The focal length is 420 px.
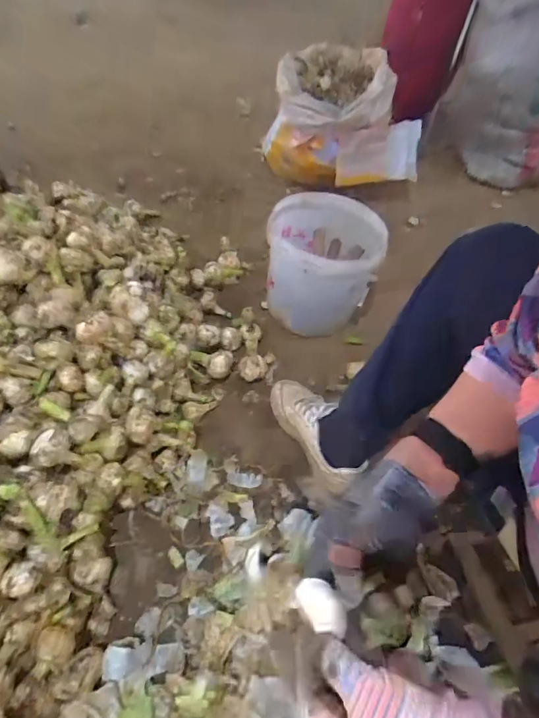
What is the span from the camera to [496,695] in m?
0.53

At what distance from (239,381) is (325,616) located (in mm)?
549

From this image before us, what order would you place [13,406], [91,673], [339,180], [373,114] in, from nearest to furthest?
[91,673], [13,406], [373,114], [339,180]

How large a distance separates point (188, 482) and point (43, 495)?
222 mm

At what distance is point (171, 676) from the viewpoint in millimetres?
534

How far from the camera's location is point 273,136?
1.11m

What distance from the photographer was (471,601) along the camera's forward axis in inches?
24.23

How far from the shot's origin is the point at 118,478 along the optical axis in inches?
24.56

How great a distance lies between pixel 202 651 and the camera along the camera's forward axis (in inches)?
21.35

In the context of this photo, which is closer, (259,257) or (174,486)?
(174,486)

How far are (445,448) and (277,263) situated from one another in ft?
1.62

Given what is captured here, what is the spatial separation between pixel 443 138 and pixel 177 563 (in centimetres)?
137.9

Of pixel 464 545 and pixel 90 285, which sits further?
pixel 90 285

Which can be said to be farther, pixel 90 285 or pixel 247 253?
pixel 247 253

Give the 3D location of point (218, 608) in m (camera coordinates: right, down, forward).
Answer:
(-0.070, 0.344, 0.576)

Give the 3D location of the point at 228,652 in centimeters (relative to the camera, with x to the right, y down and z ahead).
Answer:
(-5.2, 37.4, 53.2)

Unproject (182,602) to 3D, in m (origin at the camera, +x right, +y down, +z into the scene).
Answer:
(-0.125, 0.349, 0.599)

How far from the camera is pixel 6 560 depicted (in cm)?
52.8

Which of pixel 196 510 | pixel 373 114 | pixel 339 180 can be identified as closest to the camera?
pixel 196 510

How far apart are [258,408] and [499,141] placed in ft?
3.58

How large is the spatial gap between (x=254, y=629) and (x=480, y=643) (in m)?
0.32

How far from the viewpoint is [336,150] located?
1.06 meters

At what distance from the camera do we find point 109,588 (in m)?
0.59
